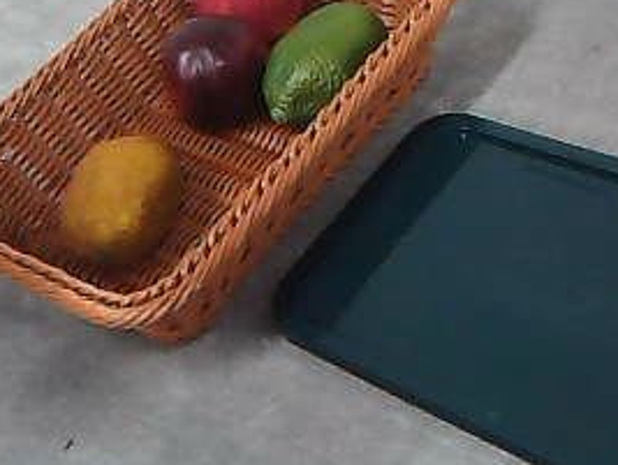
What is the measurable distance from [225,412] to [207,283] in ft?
0.197

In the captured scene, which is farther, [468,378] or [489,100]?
[489,100]

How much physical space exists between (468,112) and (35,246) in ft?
0.810

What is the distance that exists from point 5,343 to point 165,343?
0.090 meters

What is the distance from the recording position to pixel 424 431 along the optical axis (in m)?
0.443

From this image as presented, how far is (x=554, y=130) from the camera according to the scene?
1.792 ft

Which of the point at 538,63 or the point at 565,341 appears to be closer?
the point at 565,341

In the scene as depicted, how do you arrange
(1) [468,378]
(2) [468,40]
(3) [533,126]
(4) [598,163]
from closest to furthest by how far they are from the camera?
1. (1) [468,378]
2. (4) [598,163]
3. (3) [533,126]
4. (2) [468,40]

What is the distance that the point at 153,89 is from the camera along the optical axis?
622 millimetres

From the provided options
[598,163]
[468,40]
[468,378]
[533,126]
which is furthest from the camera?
[468,40]

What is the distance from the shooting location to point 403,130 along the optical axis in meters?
0.573

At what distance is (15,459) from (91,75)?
22.8cm

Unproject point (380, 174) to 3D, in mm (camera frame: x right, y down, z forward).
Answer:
(37, -30, 548)

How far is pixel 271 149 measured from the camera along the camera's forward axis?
1.871 ft

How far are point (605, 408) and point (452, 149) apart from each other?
17.3 centimetres

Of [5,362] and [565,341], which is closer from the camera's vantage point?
[565,341]

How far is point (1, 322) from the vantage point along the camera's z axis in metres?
0.544

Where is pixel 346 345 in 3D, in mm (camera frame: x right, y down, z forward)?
(17, 52, 479)

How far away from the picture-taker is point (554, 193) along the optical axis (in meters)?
0.513

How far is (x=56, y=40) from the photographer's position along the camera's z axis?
2.350 feet

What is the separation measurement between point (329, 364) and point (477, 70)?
0.207m

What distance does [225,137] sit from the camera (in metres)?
0.586

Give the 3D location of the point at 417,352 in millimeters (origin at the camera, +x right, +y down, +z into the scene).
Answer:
(48, 54, 467)
